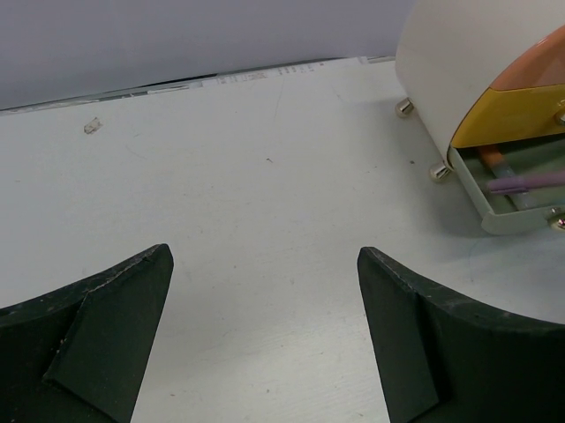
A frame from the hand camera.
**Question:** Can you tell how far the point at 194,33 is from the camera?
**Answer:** approximately 0.528 metres

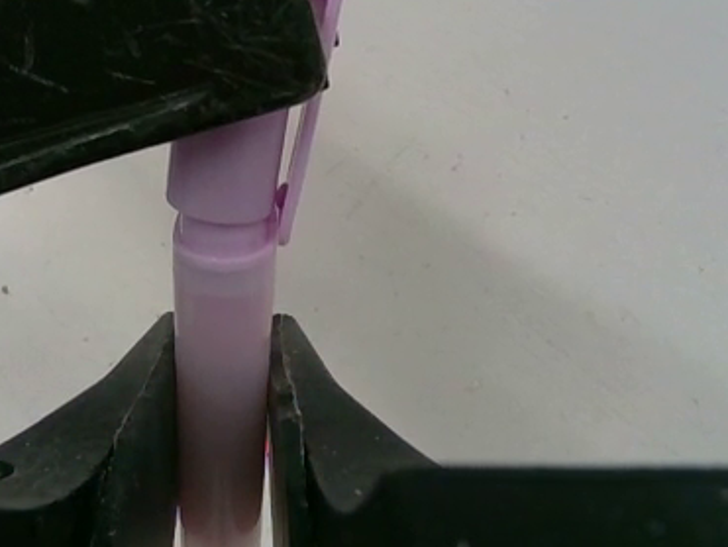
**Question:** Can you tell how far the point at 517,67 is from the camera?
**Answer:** approximately 0.461 metres

